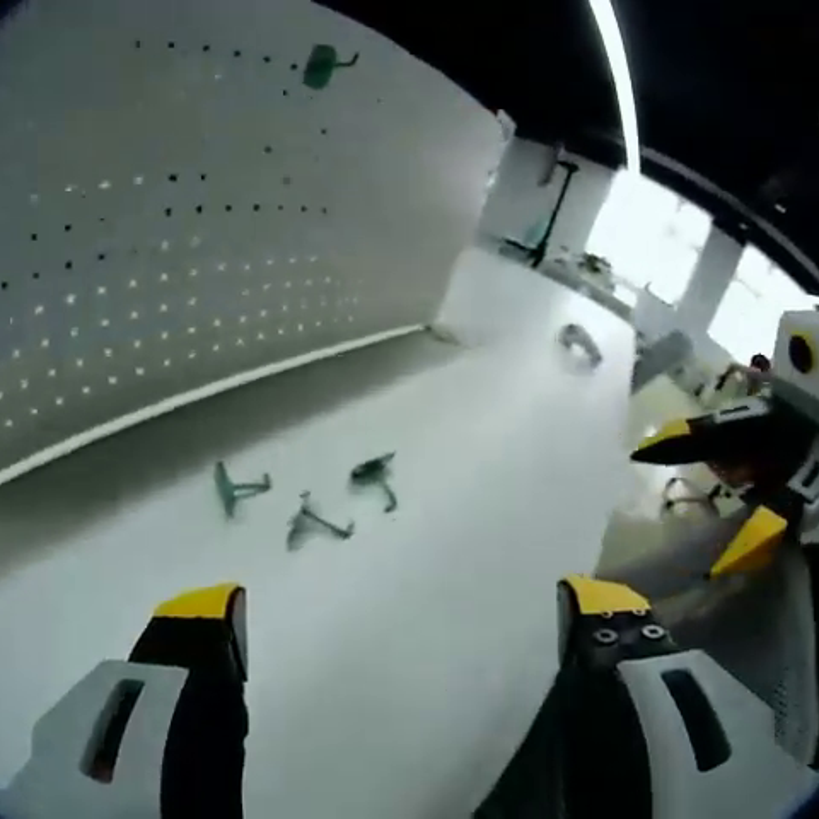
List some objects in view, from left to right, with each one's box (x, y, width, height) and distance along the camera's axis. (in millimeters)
1. green plastic hook: [215, 461, 56, 58]; 232 mm
2. green plastic hook: [287, 491, 68, 60]; 253 mm
3. green plastic hook: [351, 452, 47, 62]; 305 mm
4. gray curved object: [631, 331, 62, 61]; 816 mm

